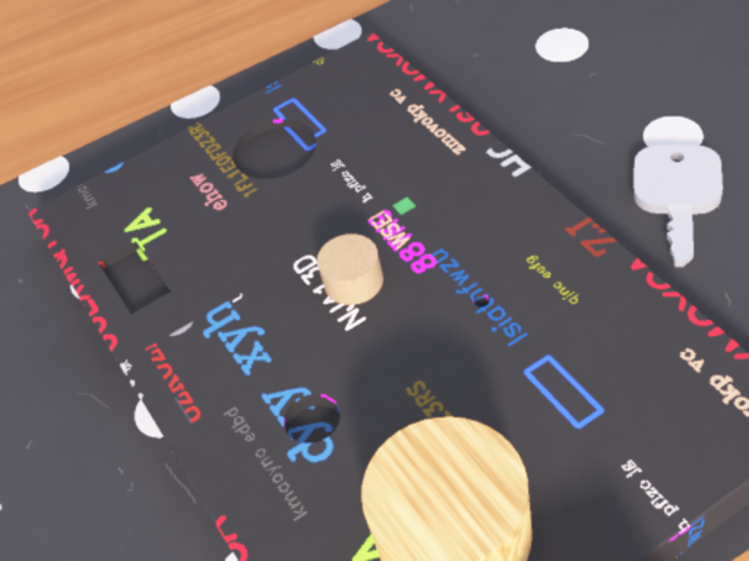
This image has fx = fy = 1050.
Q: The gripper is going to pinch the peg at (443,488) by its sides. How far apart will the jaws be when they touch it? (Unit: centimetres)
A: about 3.3 cm
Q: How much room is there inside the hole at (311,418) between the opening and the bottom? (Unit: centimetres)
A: about 0.5 cm
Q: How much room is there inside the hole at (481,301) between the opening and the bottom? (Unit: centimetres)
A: about 0.4 cm
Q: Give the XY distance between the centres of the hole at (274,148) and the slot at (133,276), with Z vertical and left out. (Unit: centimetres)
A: about 5.8 cm
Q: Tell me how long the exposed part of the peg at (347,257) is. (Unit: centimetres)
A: about 1.0 cm
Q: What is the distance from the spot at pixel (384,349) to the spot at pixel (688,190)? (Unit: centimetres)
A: about 9.9 cm
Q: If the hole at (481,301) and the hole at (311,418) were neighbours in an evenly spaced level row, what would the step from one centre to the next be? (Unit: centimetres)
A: about 5.2 cm
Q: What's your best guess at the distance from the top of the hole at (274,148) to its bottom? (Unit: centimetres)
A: about 0.3 cm
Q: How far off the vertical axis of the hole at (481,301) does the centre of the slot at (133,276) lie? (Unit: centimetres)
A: about 9.6 cm
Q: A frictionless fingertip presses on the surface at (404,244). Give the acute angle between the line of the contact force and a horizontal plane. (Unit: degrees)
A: about 90°
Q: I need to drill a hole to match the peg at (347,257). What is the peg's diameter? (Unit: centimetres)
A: about 1.6 cm
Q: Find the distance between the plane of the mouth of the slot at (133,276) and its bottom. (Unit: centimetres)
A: about 0.3 cm
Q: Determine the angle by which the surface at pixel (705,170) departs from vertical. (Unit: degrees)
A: about 90°
